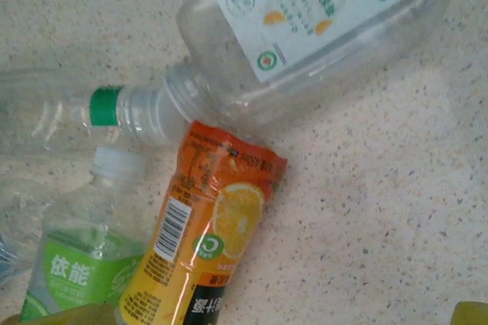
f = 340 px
After releasing the larger green-capped bottle at (310, 36), which way in the camera image should the wrist move to get to the green-labelled bottle at (82, 264), right or left?
left
One person says the green-labelled bottle at (82, 264) is left of the larger green-capped bottle at (310, 36) in the camera view; another says right. Which word did the mistaken person use: left or right?
right
Sliding a ruler held flat across the picture from its top edge downward, which of the larger green-capped bottle at (310, 36) or the green-labelled bottle at (82, 264) does the ruler reach first?
the larger green-capped bottle
